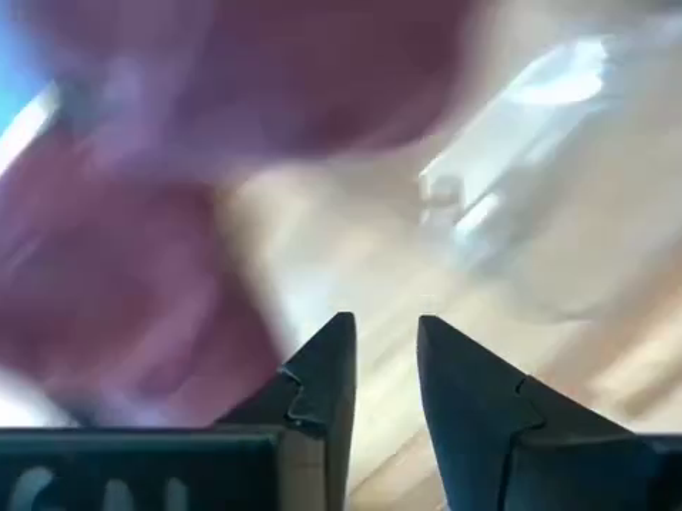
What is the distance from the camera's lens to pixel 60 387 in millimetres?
341

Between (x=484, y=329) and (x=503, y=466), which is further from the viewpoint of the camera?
(x=484, y=329)

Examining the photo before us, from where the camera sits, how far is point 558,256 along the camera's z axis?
0.999ft

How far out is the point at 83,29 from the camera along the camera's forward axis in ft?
0.974

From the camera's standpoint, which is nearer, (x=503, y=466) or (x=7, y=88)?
(x=503, y=466)

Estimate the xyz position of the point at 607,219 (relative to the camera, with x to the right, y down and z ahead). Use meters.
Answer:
(0.175, -0.023, 0.297)

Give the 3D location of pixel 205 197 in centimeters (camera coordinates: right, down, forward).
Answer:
(-9.1, -3.9, 31.4)

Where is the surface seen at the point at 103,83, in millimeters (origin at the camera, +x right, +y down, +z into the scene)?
(-155, -112, 303)

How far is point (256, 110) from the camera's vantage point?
302 mm

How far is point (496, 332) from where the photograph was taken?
31.8 centimetres

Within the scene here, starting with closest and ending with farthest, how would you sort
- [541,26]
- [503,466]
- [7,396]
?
[503,466]
[541,26]
[7,396]

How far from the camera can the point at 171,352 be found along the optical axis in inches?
13.00

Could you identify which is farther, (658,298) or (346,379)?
(658,298)

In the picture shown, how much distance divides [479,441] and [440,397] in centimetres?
1.8

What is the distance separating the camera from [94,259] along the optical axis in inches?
12.74

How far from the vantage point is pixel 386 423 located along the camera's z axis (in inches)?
13.34

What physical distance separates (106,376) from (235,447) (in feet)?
1.150

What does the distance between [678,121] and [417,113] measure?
0.164 m

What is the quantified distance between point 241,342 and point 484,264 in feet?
0.585

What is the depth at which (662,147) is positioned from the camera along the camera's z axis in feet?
0.937

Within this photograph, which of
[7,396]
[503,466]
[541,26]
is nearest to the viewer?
[503,466]

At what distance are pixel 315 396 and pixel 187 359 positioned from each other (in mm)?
289

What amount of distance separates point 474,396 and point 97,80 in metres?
0.323
